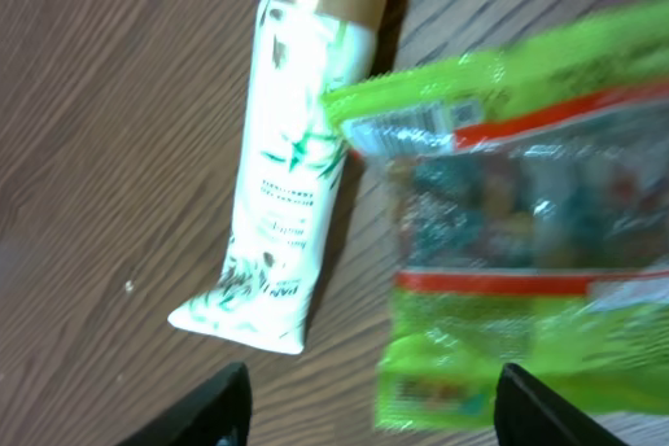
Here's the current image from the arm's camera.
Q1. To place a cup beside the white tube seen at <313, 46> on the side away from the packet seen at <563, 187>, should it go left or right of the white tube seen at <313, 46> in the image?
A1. left

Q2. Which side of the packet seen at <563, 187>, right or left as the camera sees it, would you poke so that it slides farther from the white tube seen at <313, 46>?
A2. left

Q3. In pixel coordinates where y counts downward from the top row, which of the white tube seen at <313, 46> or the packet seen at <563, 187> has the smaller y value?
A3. the white tube

